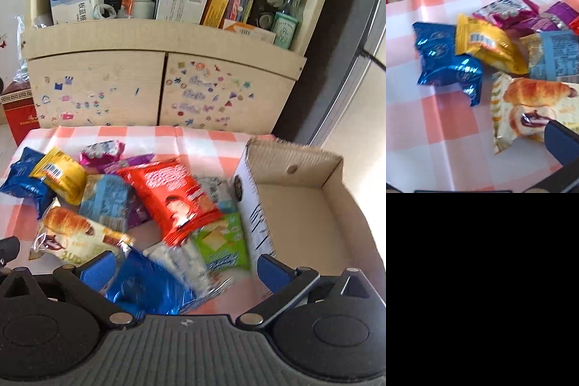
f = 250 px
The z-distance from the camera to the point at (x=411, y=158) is twenty-four centimetres.
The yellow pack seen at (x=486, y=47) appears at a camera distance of twenty-four centimetres.
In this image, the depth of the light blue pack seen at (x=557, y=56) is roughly twenty-five centimetres.
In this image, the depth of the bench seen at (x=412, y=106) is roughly twenty-seven centimetres.
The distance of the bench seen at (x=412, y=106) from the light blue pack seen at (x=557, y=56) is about sixteen centimetres.
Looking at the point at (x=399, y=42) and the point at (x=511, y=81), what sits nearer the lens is the point at (x=511, y=81).
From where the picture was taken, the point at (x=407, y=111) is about twenty-seven centimetres away.
